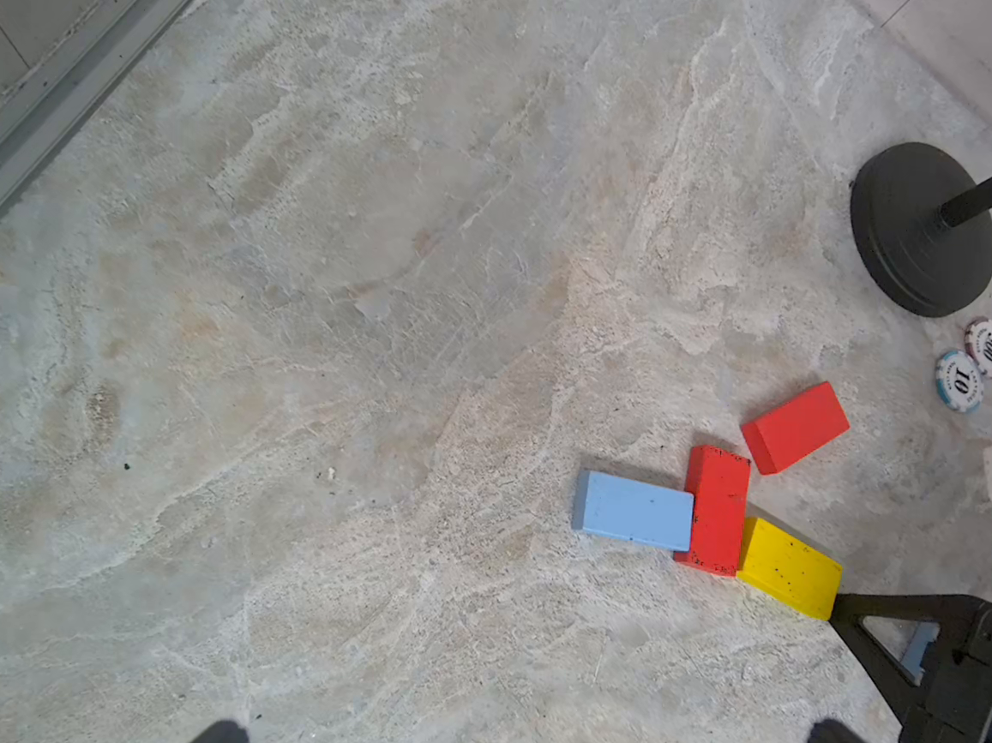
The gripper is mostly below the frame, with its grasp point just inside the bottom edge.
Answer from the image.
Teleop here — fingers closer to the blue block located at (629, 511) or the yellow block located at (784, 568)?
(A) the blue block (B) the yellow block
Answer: (A) the blue block
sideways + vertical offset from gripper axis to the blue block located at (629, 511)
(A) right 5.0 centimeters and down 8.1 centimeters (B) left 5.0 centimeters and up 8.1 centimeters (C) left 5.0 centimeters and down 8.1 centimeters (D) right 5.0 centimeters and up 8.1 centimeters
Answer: (A) right 5.0 centimeters and down 8.1 centimeters
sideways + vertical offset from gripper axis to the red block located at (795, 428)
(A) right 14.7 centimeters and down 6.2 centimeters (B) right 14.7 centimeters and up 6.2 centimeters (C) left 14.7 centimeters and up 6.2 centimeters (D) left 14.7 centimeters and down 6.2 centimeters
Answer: (A) right 14.7 centimeters and down 6.2 centimeters
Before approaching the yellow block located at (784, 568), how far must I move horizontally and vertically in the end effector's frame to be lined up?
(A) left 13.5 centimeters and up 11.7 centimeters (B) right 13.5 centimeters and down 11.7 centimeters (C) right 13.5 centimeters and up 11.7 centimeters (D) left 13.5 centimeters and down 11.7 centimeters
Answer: (B) right 13.5 centimeters and down 11.7 centimeters
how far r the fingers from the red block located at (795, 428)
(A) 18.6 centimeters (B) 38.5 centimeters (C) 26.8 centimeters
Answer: (C) 26.8 centimeters
